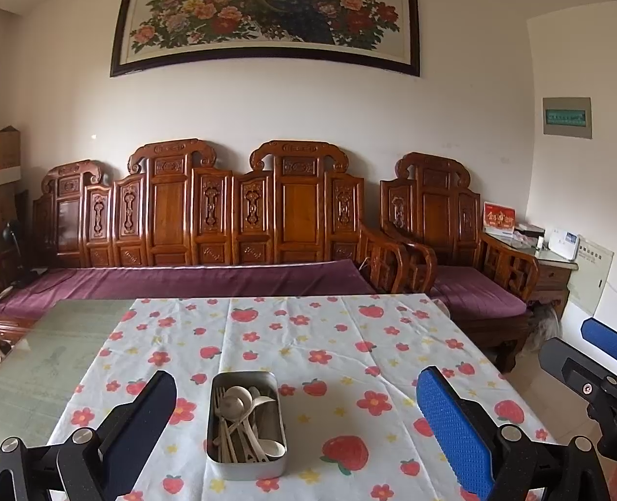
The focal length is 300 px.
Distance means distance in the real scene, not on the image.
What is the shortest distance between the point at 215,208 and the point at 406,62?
1.403 m

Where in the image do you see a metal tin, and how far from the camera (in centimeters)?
[247, 465], 33.4 centimeters

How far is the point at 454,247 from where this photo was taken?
1.690m

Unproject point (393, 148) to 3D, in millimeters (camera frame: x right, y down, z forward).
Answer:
(492, -602, 1634)

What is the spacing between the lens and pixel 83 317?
2.436 feet

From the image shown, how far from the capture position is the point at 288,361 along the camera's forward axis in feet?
2.126

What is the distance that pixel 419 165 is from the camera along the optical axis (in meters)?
1.628

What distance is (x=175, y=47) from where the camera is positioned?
50.69 inches

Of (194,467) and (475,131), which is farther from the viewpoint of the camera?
(475,131)

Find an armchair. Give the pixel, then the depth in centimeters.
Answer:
(468, 287), 133.8 centimeters

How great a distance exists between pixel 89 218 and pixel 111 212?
163mm

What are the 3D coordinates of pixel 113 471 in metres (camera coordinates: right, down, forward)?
(-0.055, 0.059, 0.053)

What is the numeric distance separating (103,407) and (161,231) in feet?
3.930

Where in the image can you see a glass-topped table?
(30, 375)

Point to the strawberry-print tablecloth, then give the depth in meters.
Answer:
(346,346), 0.715 meters

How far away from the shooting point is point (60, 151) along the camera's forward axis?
1.345 m

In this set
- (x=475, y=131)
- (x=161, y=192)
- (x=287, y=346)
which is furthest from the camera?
(x=475, y=131)

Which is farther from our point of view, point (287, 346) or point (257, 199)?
point (257, 199)

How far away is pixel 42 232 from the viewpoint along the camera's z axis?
4.475ft

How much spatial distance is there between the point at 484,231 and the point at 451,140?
61.8 cm

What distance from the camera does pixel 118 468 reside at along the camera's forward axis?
0.056 metres
